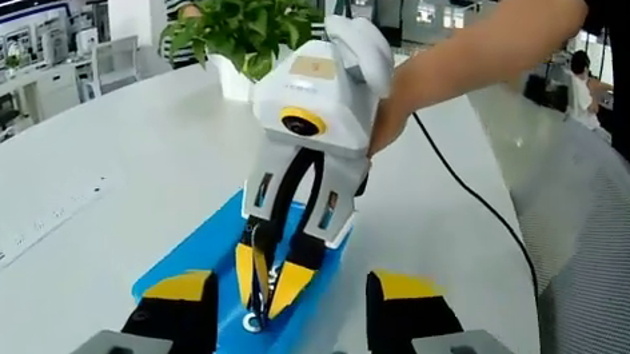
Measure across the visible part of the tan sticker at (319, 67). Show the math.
Actual span: about 2.4 cm
Opposite edges: (292, 64), (336, 70)
Span in pixels = sqrt((336 - 292)^2 + (70 - 64)^2) = 44 px
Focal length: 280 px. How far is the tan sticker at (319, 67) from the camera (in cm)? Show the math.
Depth = focal length * actual span / span in pixels = 280 * 2.4 / 44 = 15.3 cm
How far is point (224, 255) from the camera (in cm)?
26.4
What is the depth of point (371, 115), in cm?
16.9
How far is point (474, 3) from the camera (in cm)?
446.0
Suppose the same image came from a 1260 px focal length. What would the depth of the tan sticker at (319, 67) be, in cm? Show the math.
Depth = focal length * actual span / span in pixels = 1260 * 2.4 / 44 = 68.7 cm
